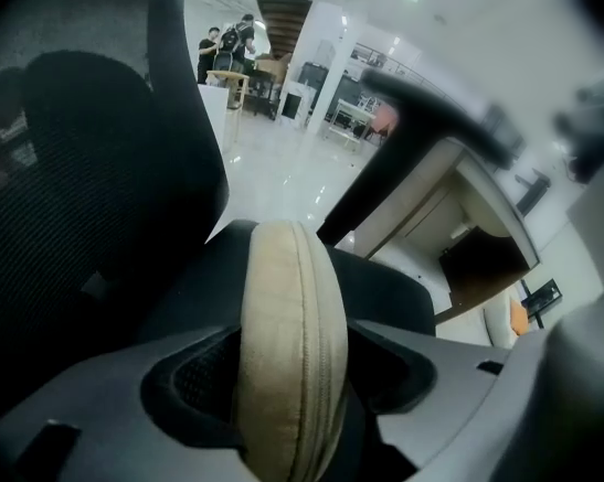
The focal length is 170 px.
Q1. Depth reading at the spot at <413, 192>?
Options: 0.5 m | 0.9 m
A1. 0.5 m

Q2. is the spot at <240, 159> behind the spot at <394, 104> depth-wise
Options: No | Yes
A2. Yes

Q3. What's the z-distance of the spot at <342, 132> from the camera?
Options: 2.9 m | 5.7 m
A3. 2.9 m

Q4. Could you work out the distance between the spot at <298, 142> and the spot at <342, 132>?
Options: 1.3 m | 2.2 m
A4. 1.3 m

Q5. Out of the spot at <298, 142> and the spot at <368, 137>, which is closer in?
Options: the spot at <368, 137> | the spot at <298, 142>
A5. the spot at <298, 142>

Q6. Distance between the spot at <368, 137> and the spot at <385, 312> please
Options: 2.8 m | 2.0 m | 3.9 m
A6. 3.9 m

